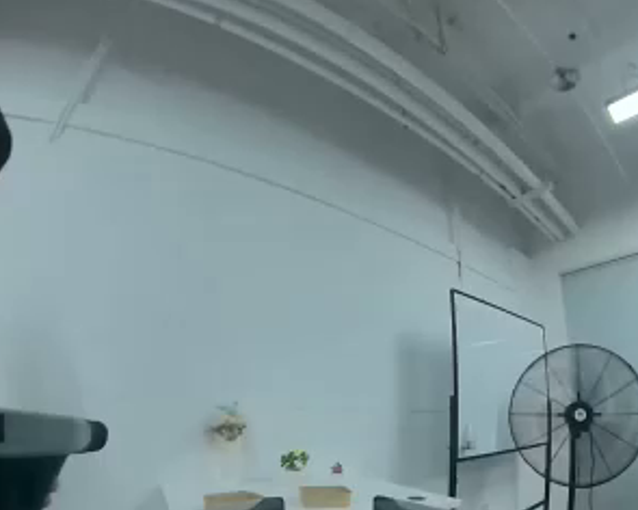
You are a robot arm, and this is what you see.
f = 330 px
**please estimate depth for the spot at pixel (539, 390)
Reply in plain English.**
The range from the camera to the spot at pixel (539, 390) is 157 centimeters.

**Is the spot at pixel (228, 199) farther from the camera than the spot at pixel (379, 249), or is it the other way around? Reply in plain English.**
Out of the spot at pixel (228, 199) and the spot at pixel (379, 249), the one further from the camera is the spot at pixel (379, 249).

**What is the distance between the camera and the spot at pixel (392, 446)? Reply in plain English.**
The spot at pixel (392, 446) lies at roughly 152 centimeters from the camera.

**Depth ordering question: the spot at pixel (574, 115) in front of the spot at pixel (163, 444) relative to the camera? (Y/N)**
N

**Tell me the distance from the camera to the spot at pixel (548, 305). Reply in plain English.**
The depth of the spot at pixel (548, 305) is 295 centimeters.

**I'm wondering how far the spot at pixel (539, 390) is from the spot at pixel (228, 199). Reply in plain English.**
From the spot at pixel (228, 199) to the spot at pixel (539, 390) it is 200 centimeters.

